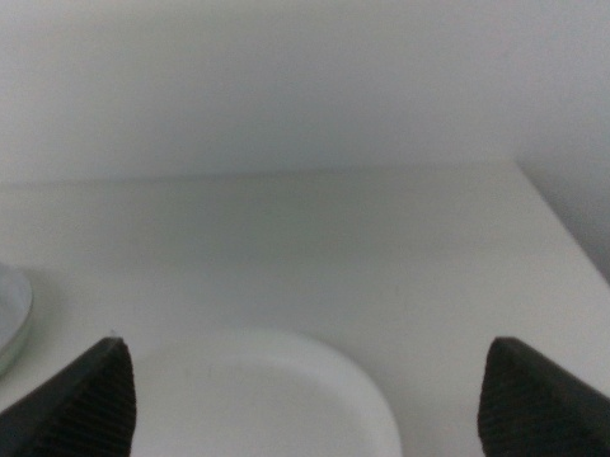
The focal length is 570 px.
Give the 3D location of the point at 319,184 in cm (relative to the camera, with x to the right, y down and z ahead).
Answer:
(1.6, -4.7, 62.2)

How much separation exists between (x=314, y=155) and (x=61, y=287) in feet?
1.00

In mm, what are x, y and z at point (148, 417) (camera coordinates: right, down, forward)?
(-92, 111, 333)

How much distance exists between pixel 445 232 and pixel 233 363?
24.4 centimetres

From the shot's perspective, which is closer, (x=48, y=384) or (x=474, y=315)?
(x=48, y=384)

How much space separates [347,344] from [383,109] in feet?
1.02

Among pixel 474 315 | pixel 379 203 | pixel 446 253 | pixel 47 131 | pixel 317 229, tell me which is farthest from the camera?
pixel 47 131

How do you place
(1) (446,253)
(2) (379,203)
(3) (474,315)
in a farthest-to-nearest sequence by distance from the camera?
1. (2) (379,203)
2. (1) (446,253)
3. (3) (474,315)

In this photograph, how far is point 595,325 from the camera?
1.315 feet

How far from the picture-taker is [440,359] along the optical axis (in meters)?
0.37

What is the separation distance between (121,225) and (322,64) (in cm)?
26.1

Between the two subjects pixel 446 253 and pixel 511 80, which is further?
pixel 511 80

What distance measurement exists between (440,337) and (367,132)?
0.30m

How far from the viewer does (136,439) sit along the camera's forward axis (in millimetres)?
318

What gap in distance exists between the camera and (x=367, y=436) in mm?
316

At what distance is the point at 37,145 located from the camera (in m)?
0.63

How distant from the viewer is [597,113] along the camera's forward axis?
62.5 centimetres

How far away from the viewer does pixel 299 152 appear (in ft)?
2.10

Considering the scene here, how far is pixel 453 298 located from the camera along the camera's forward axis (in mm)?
433

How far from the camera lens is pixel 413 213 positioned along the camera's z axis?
1.819ft

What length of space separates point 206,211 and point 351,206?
14.6 centimetres

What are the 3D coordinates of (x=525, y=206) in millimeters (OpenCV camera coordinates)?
(208, -21, 561)

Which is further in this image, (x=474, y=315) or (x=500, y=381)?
(x=474, y=315)
